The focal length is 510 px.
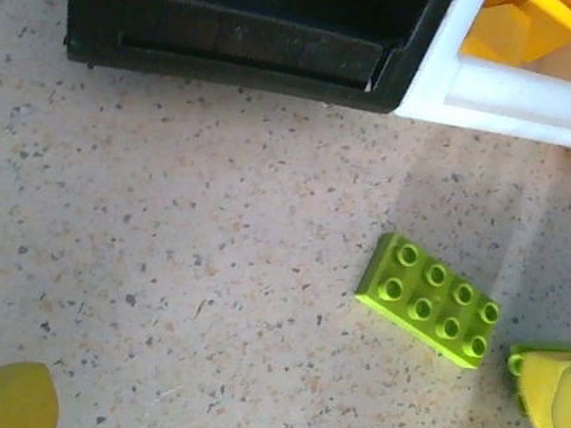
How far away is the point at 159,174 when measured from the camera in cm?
18.9

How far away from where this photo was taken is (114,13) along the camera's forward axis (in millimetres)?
145

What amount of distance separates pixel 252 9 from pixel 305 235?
0.293ft

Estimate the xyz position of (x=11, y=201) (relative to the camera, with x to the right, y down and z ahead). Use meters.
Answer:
(-0.091, -0.004, 0.169)

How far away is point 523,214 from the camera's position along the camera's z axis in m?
0.254

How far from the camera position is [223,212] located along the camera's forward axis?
0.196m

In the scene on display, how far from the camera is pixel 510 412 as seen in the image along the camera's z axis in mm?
232

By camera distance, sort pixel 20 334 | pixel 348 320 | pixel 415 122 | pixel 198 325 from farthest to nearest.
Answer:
1. pixel 415 122
2. pixel 348 320
3. pixel 198 325
4. pixel 20 334

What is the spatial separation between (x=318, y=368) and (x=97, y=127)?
124mm

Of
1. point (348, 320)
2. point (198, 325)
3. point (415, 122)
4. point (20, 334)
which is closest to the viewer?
point (20, 334)

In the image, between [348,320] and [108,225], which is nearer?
[108,225]

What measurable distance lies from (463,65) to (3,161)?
16.8 centimetres

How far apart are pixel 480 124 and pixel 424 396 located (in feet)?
0.386

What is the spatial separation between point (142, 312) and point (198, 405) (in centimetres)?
3.9

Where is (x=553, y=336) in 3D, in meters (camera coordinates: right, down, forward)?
(0.133, 0.061, 0.249)

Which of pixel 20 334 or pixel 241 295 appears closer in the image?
pixel 20 334

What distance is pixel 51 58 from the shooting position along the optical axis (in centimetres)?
18.1

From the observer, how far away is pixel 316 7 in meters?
0.219

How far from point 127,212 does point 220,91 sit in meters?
0.061

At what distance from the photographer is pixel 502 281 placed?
242 millimetres

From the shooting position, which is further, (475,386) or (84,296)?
(475,386)

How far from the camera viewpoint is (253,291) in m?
0.196

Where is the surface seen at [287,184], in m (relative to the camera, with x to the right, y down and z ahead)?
(0.001, -0.012, 0.208)
